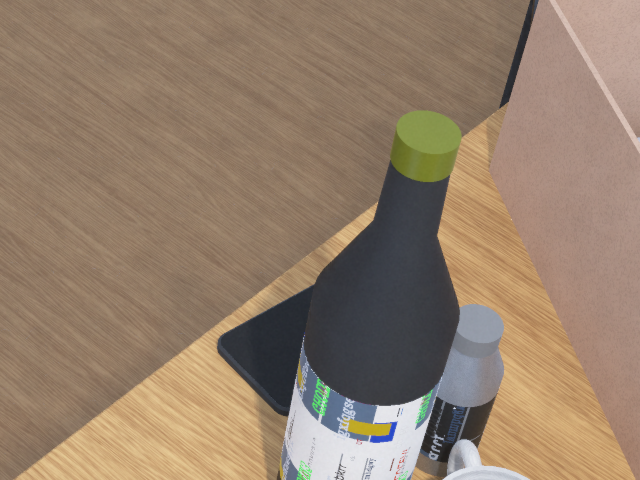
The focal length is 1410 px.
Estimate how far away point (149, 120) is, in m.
2.514
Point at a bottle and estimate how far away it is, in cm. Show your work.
Pixel: (379, 325)
Edge pixels: (314, 287), (459, 316)
Size in the image = √((459 − 314)² + (316 − 287)²) = 148 px
Actual size ≈ 7.4 cm
Depth = focal length × actual size ÷ size in the image = 1410 × 7.4 ÷ 148 = 70.5 cm
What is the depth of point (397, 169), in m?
0.639
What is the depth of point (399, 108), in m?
2.634
